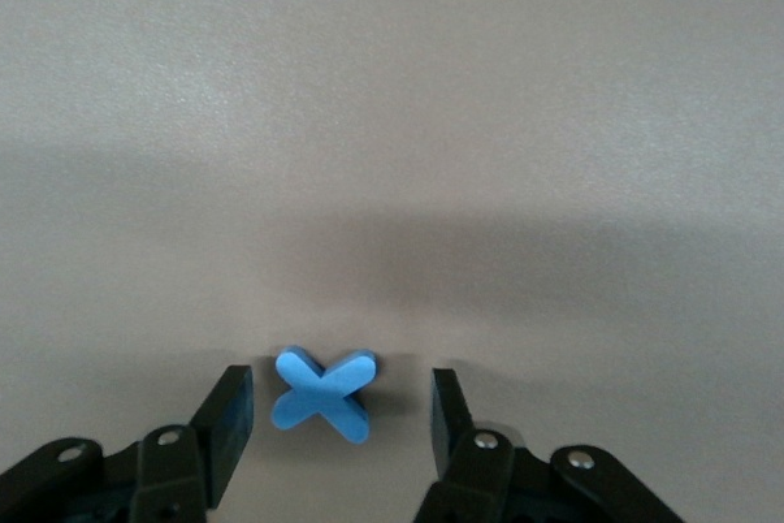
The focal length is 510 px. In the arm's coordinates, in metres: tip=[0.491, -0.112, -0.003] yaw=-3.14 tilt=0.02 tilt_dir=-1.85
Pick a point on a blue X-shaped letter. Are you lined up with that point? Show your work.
Blue X-shaped letter: at (323, 392)
Going straight down, the gripper lands at: (340, 406)
Offset right in the picture ~ -0.005 m
Offset up in the picture ~ 0.007 m
Picture right, in the arm's axes = (cos(yaw), sin(yaw)) = (cos(-3.14), sin(-3.14)) = (-1.000, -0.002)
Picture up, in the arm's axes = (-sin(yaw), cos(yaw)) = (0.002, -1.000)
Move = offset right * picture right + offset up * picture up = -0.005 * (-1.000, -0.002) + 0.007 * (0.002, -1.000) = (0.005, -0.007) m
New position = tip + move = (0.491, -0.112) + (0.005, -0.007) = (0.496, -0.119) m
Length of the move = sqrt(0.005**2 + (-0.007)**2) = 0.009 m
Lined up (within 0.02 m)? 0.009 < 0.02, so yes
